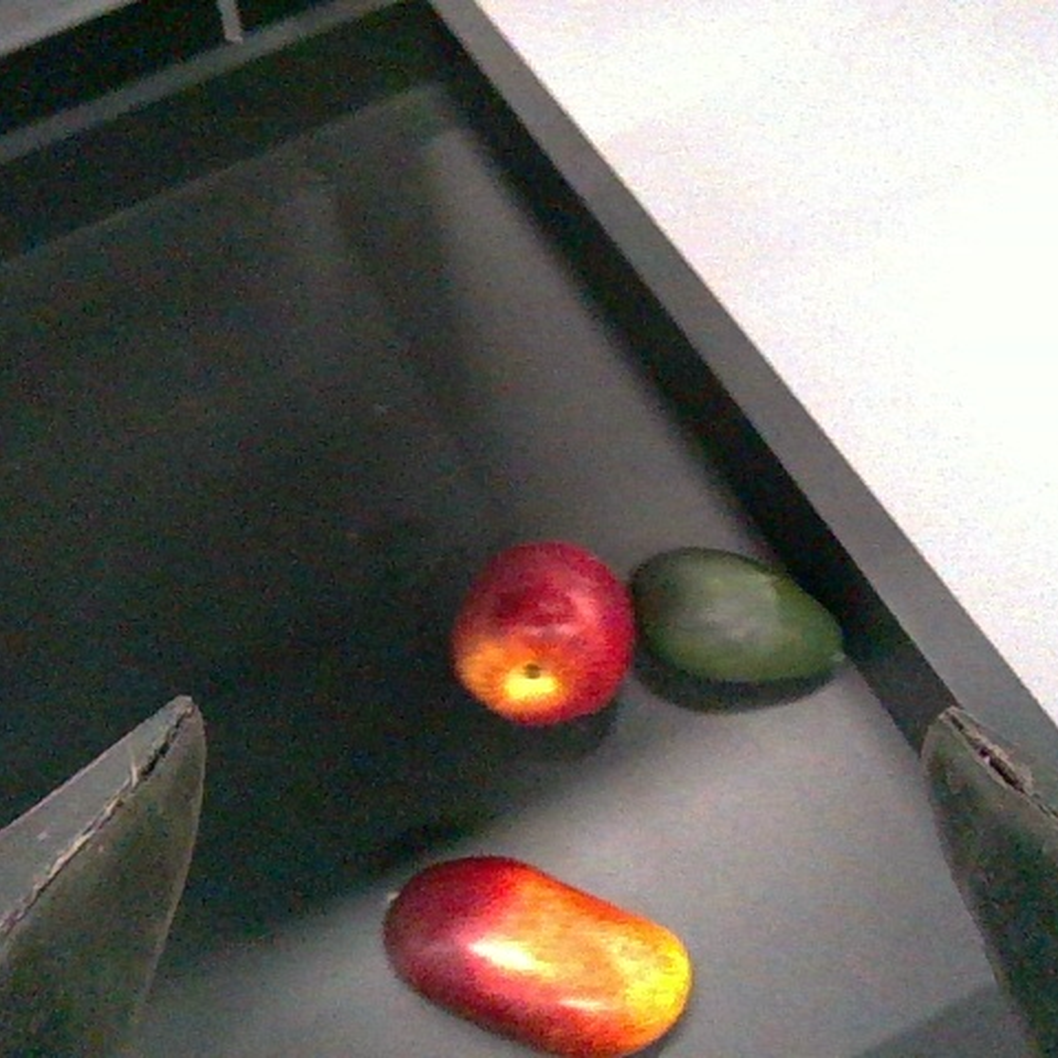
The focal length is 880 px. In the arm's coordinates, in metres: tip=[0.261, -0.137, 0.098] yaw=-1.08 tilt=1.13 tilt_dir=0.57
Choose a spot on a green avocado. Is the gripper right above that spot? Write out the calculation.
Green avocado: pixel (719, 616)
Going straight down, the gripper lands at: (628, 1014)
Gap right in the picture ~ 0.051 m
Gap up in the picture ~ 0.149 m
Picture right, in the arm's axes = (cos(yaw), sin(yaw)) = (cos(-1.08), sin(-1.08)) = (0.471, -0.882)
Picture up, in the arm's axes = (-sin(yaw), cos(yaw)) = (0.882, 0.471)
Move = gap right * picture right + gap up * picture up = 0.051 * (0.471, -0.882) + 0.149 * (0.882, 0.471) = (0.155, 0.025) m
Target = tip + move = (0.261, -0.137) + (0.155, 0.025) = (0.416, -0.112) m
Distance to move = sqrt(0.155**2 + 0.025**2) = 0.157 m
Lined up (within 0.02 m)? 0.157 >= 0.02, so no
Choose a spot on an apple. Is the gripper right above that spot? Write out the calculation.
Apple: pixel (543, 633)
Going straight down, the gripper lands at: (628, 1014)
Gap right in the picture ~ -0.023 m
Gap up in the picture ~ 0.135 m
Picture right, in the arm's axes = (cos(yaw), sin(yaw)) = (cos(-1.08), sin(-1.08)) = (0.471, -0.882)
Picture up, in the arm's axes = (-sin(yaw), cos(yaw)) = (0.882, 0.471)
Move = gap right * picture right + gap up * picture up = -0.023 * (0.471, -0.882) + 0.135 * (0.882, 0.471) = (0.108, 0.084) m
Target = tip + move = (0.261, -0.137) + (0.108, 0.084) = (0.369, -0.053) m
Distance to move = sqrt(0.108**2 + 0.084**2) = 0.137 m
Lined up (within 0.02 m)? 0.137 >= 0.02, so no
